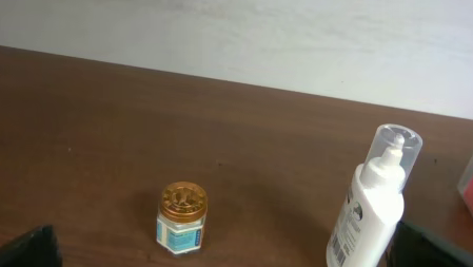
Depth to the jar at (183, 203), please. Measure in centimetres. 27.6 centimeters
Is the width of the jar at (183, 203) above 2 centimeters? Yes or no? Yes
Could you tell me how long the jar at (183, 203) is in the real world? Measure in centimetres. 6.0 centimeters
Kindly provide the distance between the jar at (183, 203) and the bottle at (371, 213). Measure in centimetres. 14.1 centimeters
